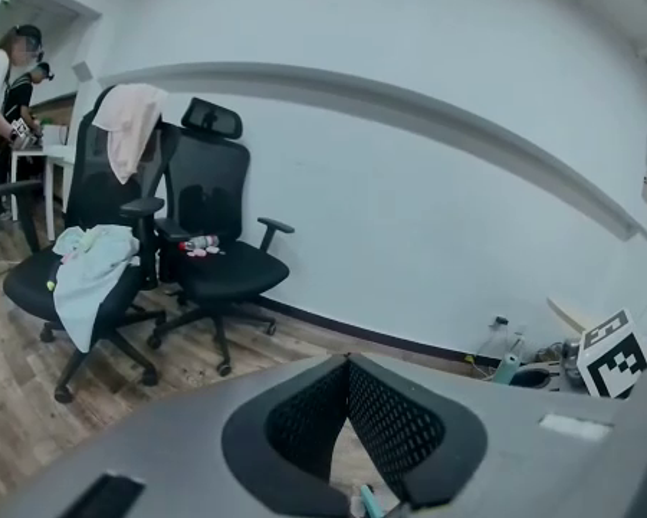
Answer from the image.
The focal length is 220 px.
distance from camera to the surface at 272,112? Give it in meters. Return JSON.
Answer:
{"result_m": 1.144}
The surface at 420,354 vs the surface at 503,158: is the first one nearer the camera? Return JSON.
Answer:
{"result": false}
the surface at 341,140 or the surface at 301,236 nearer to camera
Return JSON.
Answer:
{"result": "surface at 341,140"}
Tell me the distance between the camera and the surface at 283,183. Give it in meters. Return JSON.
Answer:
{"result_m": 1.252}
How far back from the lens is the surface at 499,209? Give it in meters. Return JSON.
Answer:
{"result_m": 1.030}
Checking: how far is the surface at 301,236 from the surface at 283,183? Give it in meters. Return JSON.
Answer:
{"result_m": 0.337}
